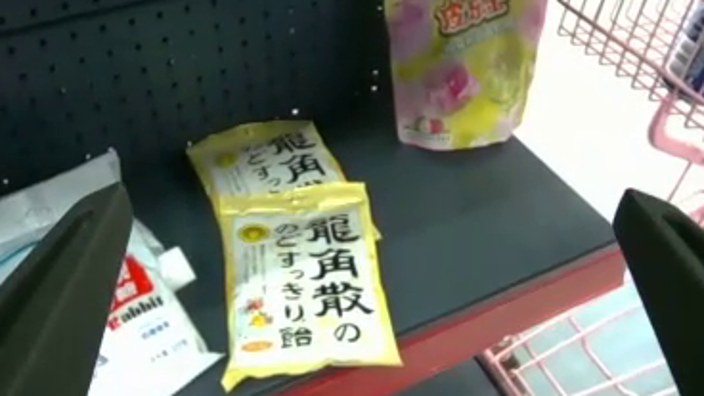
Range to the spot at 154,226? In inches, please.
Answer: 22.2 inches
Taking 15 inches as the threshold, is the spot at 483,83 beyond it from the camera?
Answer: yes
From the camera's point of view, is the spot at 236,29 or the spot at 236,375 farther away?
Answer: the spot at 236,29
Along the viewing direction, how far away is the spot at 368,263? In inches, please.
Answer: 20.1 inches
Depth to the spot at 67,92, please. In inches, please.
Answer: 21.4 inches
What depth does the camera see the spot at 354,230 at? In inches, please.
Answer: 21.2 inches
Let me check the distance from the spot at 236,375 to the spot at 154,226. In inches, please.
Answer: 7.2 inches
